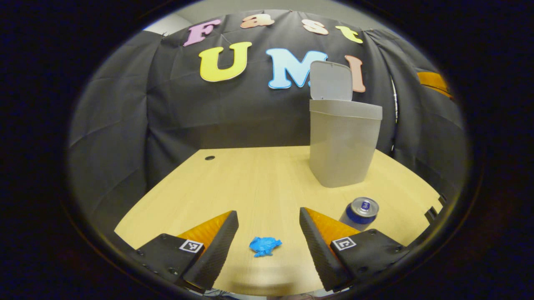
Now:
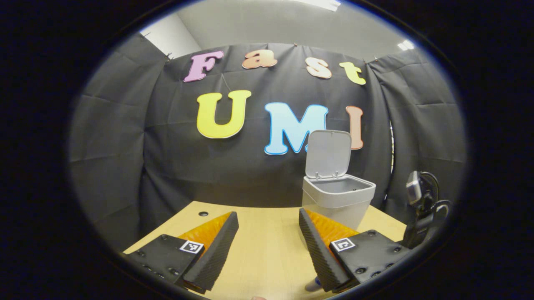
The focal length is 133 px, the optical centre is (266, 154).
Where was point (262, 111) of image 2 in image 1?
[263, 56]
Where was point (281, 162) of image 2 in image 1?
[286, 96]
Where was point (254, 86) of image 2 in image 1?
[254, 39]
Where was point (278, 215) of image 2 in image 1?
[286, 152]
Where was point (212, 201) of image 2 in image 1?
[218, 145]
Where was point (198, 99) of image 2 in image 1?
[200, 54]
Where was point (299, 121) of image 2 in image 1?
[300, 61]
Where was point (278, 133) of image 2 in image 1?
[280, 70]
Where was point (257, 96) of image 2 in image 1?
[257, 46]
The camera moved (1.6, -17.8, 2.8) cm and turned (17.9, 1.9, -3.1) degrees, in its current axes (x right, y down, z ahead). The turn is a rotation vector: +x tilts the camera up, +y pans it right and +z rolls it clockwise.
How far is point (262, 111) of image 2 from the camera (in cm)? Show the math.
In image 1: (263, 56)
Lens distortion: too large to triangulate
Estimated depth ≈ 74.8 cm
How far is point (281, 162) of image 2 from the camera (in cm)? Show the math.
In image 1: (286, 96)
Lens distortion: too large to triangulate
Estimated depth ≈ 77.6 cm
